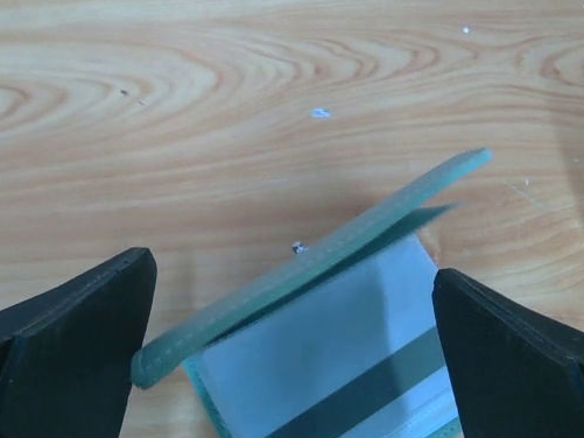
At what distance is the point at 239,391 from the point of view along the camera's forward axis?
6.83 inches

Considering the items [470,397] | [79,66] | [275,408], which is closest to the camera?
[470,397]

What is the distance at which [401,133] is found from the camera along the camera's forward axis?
21.7 cm

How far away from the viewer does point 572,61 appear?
0.757 ft

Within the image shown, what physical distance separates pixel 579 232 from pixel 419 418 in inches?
4.03

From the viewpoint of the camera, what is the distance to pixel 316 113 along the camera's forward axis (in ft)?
0.72

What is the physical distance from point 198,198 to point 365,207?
0.07 metres

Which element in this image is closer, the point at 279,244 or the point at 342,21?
the point at 279,244

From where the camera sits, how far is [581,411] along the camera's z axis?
0.07 meters

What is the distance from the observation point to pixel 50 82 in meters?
0.22

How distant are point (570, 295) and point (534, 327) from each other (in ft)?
0.39

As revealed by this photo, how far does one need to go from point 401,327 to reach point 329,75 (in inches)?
4.47

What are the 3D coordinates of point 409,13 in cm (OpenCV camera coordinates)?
(5.5, -9.7, 23.5)

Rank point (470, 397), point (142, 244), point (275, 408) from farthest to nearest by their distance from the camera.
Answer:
1. point (142, 244)
2. point (275, 408)
3. point (470, 397)

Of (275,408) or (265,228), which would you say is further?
(265,228)

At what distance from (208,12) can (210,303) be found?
134 mm

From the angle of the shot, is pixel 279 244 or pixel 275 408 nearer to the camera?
pixel 275 408

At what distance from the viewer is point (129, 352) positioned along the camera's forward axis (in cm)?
14.4

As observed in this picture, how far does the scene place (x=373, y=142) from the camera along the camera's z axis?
215 millimetres

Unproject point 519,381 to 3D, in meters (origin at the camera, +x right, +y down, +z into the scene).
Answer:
(0.043, 0.031, 0.095)

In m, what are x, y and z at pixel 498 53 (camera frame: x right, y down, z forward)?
(0.095, -0.077, 0.231)

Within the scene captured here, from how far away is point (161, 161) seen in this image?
8.23 inches

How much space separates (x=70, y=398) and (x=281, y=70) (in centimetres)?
16.4
